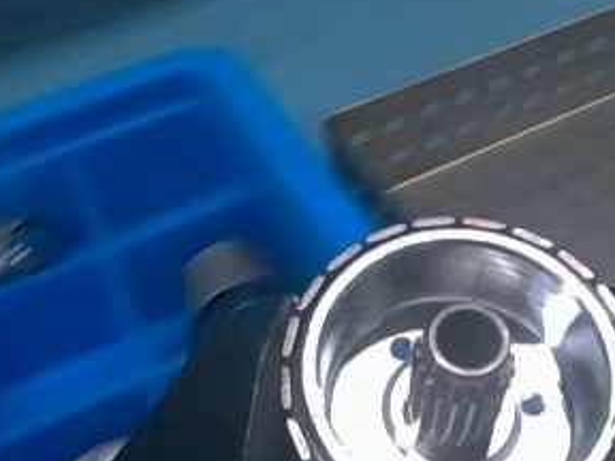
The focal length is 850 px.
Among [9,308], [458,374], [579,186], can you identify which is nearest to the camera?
[458,374]

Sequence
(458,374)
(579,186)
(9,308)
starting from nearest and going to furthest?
1. (458,374)
2. (9,308)
3. (579,186)

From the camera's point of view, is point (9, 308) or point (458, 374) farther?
point (9, 308)

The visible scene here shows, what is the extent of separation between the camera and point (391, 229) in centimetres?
9.7

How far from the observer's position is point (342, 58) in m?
0.397

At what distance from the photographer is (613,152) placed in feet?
1.014

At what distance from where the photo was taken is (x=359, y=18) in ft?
1.410

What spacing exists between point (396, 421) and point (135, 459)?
32 mm

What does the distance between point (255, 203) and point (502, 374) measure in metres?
0.183

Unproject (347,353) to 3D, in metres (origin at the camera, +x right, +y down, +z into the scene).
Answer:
(0.005, 0.014, 0.096)

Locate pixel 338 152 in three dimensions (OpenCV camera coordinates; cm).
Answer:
(1.2, -2.8, 31.3)

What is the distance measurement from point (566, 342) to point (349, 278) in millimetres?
25

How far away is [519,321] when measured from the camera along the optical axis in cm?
9.6

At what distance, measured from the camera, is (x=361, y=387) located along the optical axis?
0.094 meters

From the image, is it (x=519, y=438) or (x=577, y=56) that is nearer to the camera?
(x=519, y=438)

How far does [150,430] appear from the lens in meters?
0.074

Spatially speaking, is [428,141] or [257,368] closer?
[257,368]

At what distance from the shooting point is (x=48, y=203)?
0.950 feet

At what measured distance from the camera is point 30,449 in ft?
0.676

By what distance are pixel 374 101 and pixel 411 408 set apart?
0.231 metres

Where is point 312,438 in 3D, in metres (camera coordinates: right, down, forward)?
(0.001, 0.021, 0.082)

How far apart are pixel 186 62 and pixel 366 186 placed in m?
0.077

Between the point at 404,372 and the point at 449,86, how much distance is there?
238 mm
